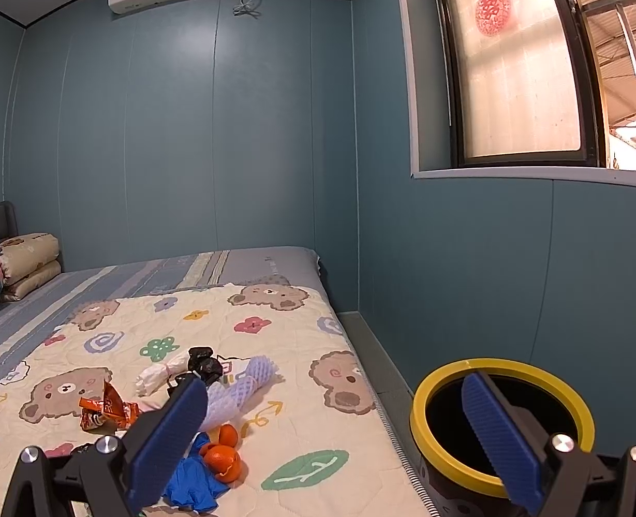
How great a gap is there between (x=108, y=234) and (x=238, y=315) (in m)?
1.576

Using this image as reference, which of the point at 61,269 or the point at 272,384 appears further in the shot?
the point at 61,269

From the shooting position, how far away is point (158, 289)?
4.051ft

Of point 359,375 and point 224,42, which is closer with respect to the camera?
point 359,375

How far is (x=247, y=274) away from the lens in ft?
4.383

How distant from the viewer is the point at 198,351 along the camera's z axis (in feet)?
1.700

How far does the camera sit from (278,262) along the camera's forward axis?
1503mm

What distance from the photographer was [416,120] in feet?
3.524

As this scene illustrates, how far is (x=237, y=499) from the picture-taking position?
26.7 cm

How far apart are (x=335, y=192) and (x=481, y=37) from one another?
125.6cm

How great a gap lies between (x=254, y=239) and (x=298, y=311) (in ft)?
3.954

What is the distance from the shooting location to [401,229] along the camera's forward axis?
1286 mm

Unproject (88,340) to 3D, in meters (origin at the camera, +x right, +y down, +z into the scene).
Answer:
(-0.610, 0.197, 0.660)

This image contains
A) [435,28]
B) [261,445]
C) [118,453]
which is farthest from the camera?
[435,28]

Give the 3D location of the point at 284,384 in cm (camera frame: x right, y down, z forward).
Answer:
(-5.7, 20.6, 49.4)

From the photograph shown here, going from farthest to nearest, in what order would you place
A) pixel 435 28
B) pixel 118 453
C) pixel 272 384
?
pixel 435 28 → pixel 272 384 → pixel 118 453

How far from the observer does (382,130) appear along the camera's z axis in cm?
142.5

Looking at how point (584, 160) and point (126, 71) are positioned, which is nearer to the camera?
point (584, 160)

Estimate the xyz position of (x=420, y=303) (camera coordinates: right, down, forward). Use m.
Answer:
(0.378, 0.160, 1.121)

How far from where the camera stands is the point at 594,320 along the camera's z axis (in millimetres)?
374

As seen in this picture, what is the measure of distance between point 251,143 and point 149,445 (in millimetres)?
1907

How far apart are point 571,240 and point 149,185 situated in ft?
6.695

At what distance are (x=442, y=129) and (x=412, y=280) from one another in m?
0.612
